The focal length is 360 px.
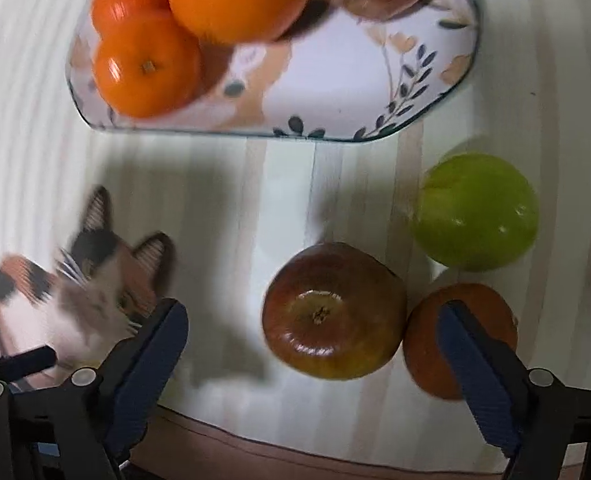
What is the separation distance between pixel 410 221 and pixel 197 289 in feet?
0.428

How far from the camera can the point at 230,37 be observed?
0.482ft

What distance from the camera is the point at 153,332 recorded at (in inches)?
3.62

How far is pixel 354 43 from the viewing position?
172 mm

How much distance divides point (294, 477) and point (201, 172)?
0.208m

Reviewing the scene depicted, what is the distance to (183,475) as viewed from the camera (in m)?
0.228

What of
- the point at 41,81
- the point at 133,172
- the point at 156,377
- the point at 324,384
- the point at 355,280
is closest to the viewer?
the point at 156,377

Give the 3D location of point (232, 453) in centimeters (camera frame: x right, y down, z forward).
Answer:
(-4.4, 14.8, 21.3)

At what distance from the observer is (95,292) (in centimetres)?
23.7

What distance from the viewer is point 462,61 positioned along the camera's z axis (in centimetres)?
14.1

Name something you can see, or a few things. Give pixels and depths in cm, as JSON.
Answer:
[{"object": "floral plate", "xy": [348, 92], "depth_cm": 17.4}, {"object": "brownish apple", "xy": [335, 311], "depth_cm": 13.6}, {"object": "orange", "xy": [423, 343], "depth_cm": 14.0}]

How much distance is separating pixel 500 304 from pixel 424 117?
0.339 ft

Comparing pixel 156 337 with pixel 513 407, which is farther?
pixel 156 337

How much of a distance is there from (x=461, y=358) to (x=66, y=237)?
0.911 feet

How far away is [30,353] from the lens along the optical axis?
7.62 inches

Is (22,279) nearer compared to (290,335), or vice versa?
(290,335)

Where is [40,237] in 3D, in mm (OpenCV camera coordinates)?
(-223, 4, 254)

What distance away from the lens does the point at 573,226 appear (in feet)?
0.503
